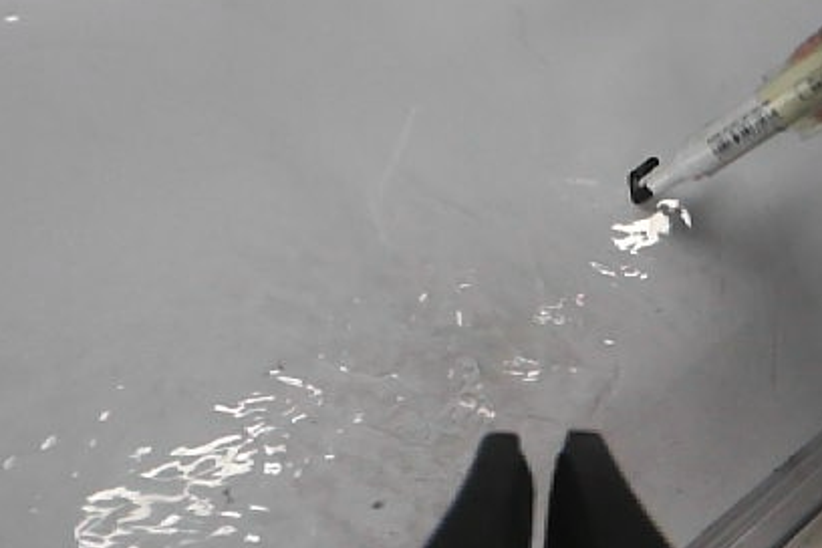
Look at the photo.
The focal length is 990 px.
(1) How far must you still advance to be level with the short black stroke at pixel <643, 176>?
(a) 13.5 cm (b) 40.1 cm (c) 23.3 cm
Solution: c
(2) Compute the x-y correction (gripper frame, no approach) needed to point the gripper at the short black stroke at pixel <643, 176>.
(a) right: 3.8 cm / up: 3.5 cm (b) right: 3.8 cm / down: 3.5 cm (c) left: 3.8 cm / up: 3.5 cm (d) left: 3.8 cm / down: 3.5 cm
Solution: b
